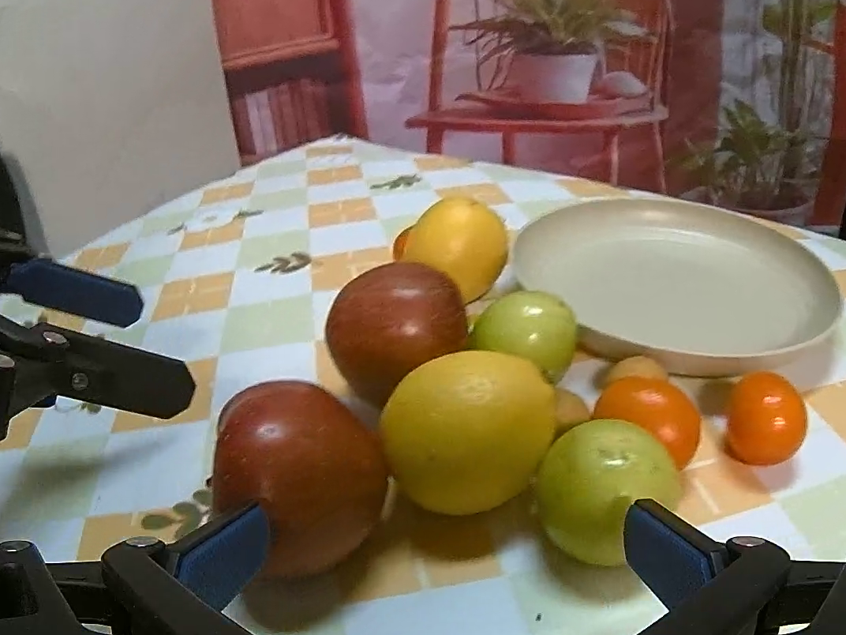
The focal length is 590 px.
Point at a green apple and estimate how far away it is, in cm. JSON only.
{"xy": [604, 475], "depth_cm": 17.2}
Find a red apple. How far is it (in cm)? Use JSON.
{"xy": [297, 472], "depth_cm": 16.2}
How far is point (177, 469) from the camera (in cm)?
24.0
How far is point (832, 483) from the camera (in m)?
0.20
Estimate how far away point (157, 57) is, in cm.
99.1
